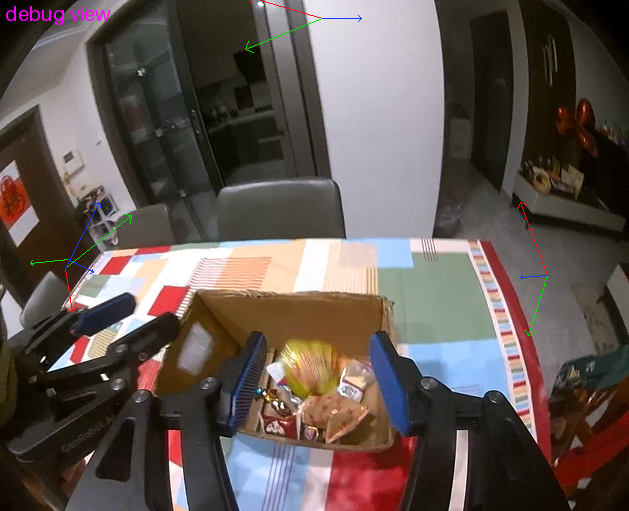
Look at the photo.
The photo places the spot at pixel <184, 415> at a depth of 61 mm.
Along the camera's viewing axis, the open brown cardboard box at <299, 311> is 268 mm out.
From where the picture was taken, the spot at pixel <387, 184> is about 1201 mm away.
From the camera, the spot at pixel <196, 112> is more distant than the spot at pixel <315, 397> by 797 mm.
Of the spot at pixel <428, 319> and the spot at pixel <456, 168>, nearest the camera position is the spot at pixel <428, 319>.
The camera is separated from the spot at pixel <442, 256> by 466 mm.
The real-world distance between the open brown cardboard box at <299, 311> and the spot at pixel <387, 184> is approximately 1131 mm.
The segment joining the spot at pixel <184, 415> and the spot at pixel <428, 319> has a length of 385 mm.
